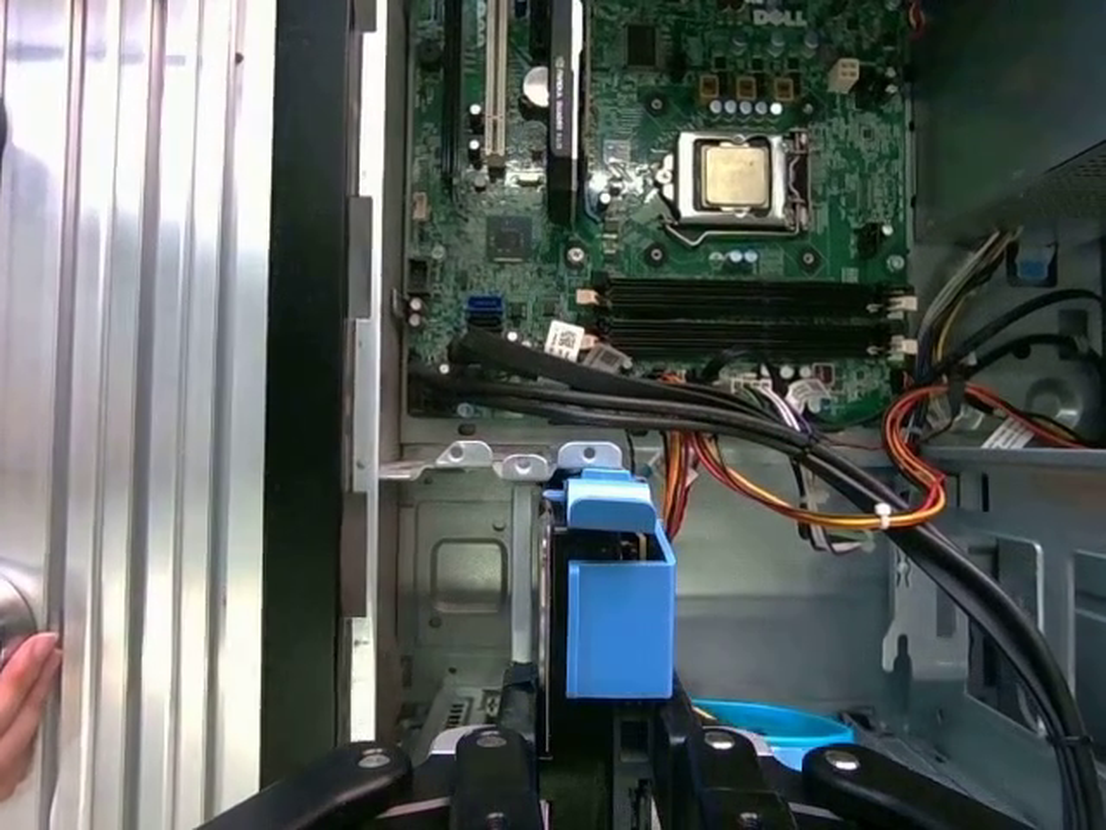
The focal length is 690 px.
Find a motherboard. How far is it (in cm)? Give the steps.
Location: (659, 185)
Edge pixels: (410, 210), (906, 210)
Apparent size = 906 − 410 = 496 px
Real size ≈ 24.3 cm
Depth = focal length × real size / apparent size = 690 × 24.3 / 496 = 33.8 cm
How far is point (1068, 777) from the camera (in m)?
0.21
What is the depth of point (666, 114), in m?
0.33
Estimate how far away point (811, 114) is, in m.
0.33
